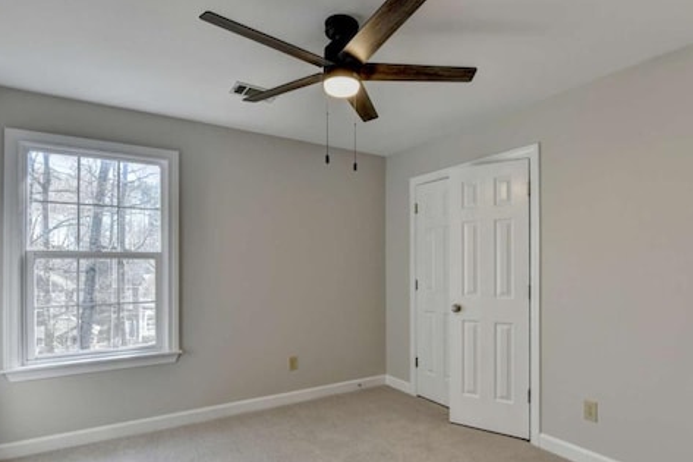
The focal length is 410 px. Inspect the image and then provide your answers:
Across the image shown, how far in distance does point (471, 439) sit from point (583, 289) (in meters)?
1.36

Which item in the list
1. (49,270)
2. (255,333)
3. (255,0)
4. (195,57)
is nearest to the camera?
(255,0)

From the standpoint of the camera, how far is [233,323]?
3592 millimetres

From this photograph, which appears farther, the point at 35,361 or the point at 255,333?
the point at 255,333

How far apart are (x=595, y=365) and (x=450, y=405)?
4.02 ft

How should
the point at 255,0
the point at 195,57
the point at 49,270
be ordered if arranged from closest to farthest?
the point at 255,0, the point at 195,57, the point at 49,270

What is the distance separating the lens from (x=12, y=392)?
278 centimetres

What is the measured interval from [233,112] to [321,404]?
2.64 metres

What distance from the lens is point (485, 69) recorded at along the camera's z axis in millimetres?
2562

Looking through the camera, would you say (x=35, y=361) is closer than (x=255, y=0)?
No

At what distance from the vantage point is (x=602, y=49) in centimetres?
232

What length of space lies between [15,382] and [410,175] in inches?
142

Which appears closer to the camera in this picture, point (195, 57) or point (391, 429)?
point (195, 57)

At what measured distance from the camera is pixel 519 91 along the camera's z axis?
286 cm

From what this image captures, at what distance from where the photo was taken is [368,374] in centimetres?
427

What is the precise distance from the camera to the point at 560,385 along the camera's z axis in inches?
108

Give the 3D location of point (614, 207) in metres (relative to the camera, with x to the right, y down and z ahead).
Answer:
(1.68, -0.14, 2.55)

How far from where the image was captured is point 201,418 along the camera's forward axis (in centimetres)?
337

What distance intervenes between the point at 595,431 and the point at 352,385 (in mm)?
2249

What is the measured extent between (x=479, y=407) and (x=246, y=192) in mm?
2669

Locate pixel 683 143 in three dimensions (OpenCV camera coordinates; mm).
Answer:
(1861, -479, 2271)

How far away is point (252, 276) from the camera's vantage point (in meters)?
3.71

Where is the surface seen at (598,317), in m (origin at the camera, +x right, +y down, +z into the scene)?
(1.62, 0.56, 2.58)
